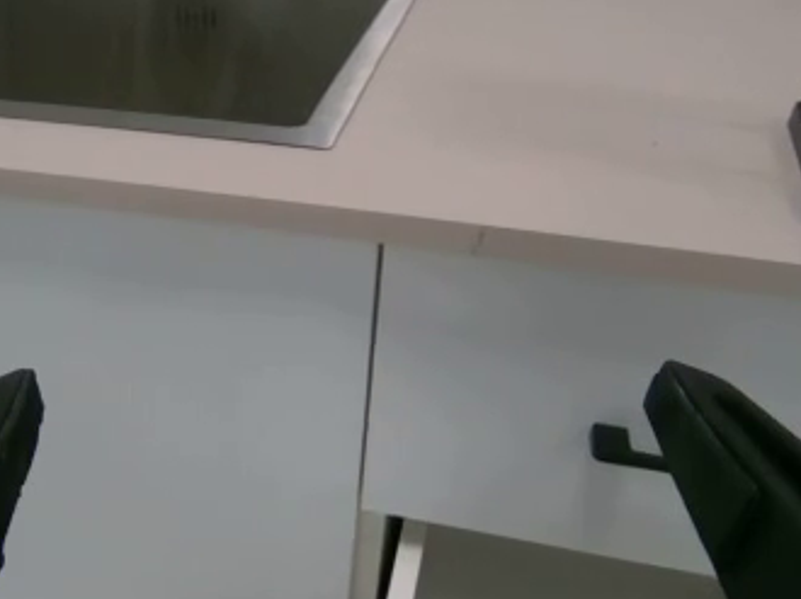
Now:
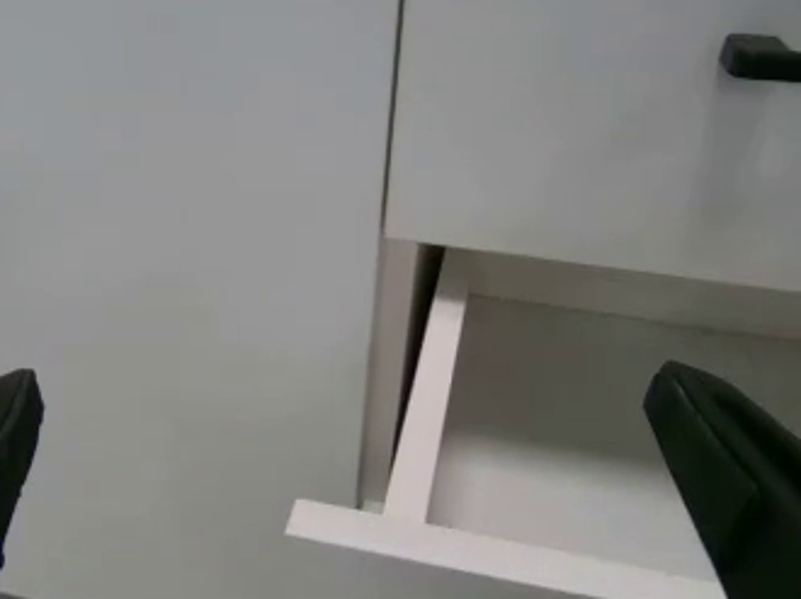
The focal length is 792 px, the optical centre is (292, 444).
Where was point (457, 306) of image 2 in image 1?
[417, 549]
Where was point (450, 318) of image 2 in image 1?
[412, 555]
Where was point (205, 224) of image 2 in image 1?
[227, 487]
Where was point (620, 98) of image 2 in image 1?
[528, 448]
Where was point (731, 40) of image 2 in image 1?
[599, 431]
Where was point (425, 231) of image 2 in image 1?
[394, 505]
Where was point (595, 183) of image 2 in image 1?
[514, 492]
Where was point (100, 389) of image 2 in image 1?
[141, 577]
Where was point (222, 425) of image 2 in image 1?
out of view
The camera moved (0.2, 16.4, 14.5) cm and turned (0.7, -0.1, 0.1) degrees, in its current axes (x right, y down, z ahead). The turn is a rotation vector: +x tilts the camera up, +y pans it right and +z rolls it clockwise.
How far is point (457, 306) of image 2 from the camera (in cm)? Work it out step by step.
Match in image 1: (417, 549)
Lens distortion: small
Corrected for the turn = (417, 549) rotated by (-0.7, 0.1, -0.1) degrees = (419, 559)
Parallax in y = 559 - 306 = 253 px
Pixels from centre = 559 - 444 = 115 px
Depth = (focal length * move down - pixels from centre * move ahead) / parallax = (792 * 16.4 - 115 * 14.5) / 253 = (12988.8 - 1667.5) / 253 = 11321.3 / 253 = 44.7 cm
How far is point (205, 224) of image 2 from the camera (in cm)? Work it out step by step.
Match in image 1: (227, 487)
Lens distortion: small
Corrected for the turn = (227, 487) rotated by (-0.7, 0.1, -0.1) degrees = (228, 497)
Parallax in y = 497 - 224 = 273 px
Pixels from centre = 497 - 444 = 53 px
Depth = (focal length * move down - pixels from centre * move ahead) / parallax = (792 * 16.4 - 53 * 14.5) / 273 = (12988.8 - 768.5) / 273 = 12220.3 / 273 = 44.8 cm
